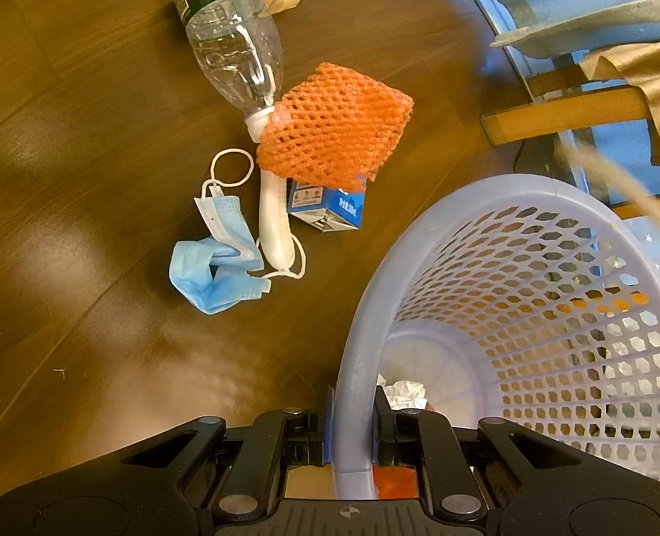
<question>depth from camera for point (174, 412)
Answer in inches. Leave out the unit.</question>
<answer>8.6</answer>
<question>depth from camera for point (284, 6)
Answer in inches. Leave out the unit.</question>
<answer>11.1</answer>
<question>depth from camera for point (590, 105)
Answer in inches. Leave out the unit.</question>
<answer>14.7</answer>
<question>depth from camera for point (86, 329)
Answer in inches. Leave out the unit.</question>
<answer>7.5</answer>
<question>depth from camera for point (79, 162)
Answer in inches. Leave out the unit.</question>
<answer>7.5</answer>
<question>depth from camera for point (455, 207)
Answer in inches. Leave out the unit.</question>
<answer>5.4</answer>
